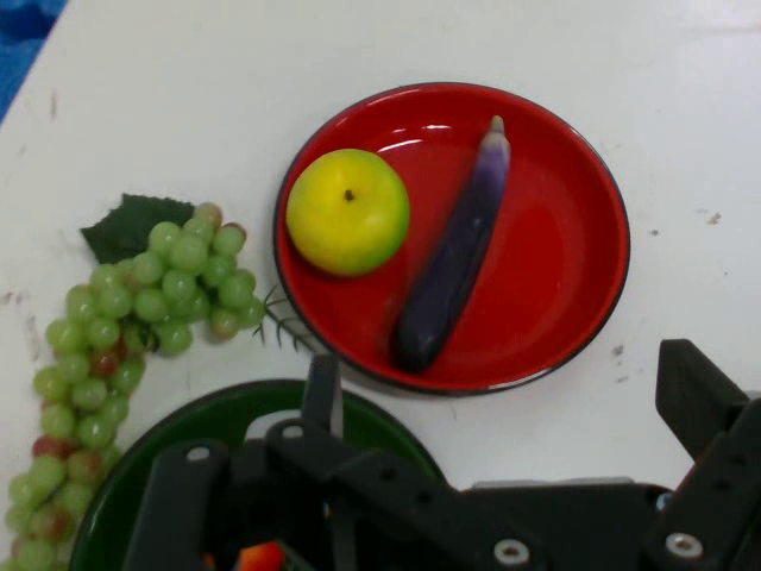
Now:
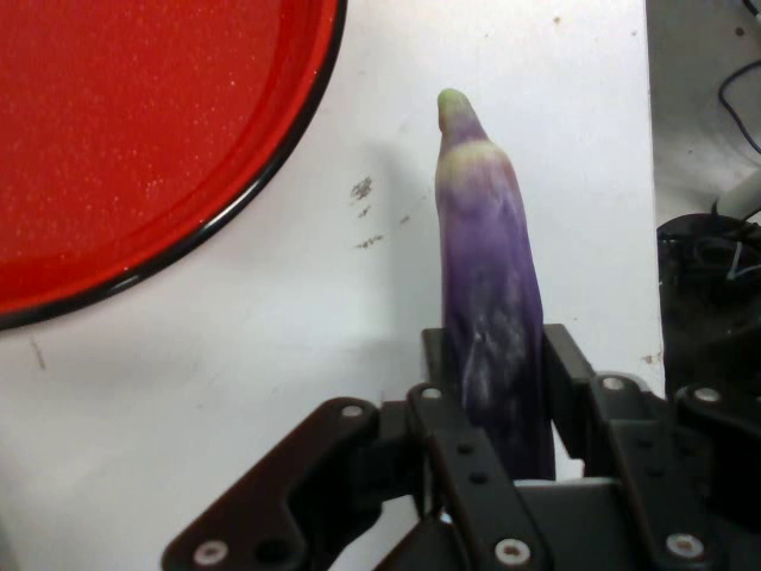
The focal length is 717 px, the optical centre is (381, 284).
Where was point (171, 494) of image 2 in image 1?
hidden
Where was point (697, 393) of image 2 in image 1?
out of view
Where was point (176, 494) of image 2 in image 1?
hidden
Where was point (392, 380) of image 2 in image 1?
[635, 462]
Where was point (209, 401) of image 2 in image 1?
[539, 457]
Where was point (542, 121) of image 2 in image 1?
[719, 333]
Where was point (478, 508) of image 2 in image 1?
on the gripper
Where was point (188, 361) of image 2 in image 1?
[528, 434]
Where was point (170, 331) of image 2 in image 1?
[519, 418]
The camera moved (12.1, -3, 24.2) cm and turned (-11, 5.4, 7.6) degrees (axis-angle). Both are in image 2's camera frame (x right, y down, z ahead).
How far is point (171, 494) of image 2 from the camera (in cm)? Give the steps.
Same point in image 1: hidden, so can't triangulate
Estimated depth ≈ 23.1 cm
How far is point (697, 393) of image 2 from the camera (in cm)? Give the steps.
Same point in image 1: out of view, so can't triangulate
Estimated depth ≈ 15.3 cm
